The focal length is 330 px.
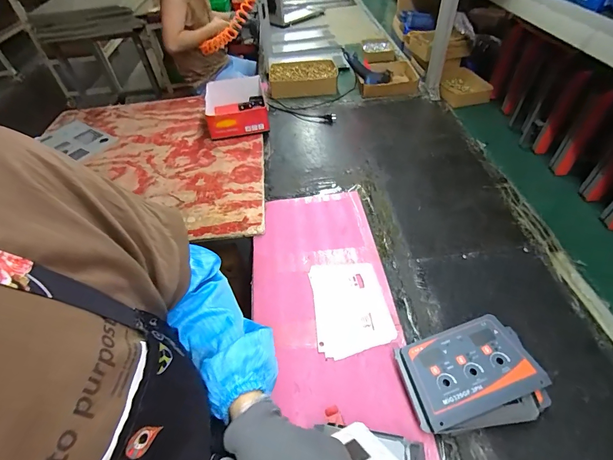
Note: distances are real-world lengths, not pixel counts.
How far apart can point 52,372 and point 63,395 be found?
0.014 m

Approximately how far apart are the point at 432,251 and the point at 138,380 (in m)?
0.652

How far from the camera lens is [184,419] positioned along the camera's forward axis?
0.256 m

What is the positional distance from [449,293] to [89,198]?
638mm

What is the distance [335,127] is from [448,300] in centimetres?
71.4

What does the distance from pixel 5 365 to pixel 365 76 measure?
1.354 meters

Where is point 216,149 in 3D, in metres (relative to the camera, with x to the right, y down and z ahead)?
(-0.298, -0.267, 1.081)

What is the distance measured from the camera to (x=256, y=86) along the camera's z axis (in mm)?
1259

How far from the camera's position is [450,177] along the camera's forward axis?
0.914 meters

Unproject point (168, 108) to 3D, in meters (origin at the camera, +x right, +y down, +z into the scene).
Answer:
(-0.557, -0.490, 1.322)

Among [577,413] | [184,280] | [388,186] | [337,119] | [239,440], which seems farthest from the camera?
[337,119]

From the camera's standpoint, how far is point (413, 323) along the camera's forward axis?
2.086ft

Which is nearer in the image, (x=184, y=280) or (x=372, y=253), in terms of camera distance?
(x=184, y=280)

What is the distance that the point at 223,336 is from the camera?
1.132ft

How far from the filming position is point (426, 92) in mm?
1280

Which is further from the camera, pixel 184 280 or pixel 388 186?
pixel 388 186

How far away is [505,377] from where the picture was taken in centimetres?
51.2

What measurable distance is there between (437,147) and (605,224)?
454 millimetres

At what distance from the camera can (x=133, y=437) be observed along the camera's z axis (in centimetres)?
21.5

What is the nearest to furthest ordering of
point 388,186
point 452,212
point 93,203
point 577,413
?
point 93,203 < point 577,413 < point 452,212 < point 388,186

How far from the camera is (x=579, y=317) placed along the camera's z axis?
0.614m

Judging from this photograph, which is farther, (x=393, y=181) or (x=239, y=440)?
(x=393, y=181)

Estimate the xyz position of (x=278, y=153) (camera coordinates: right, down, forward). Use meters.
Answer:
(-0.092, -0.253, 1.077)
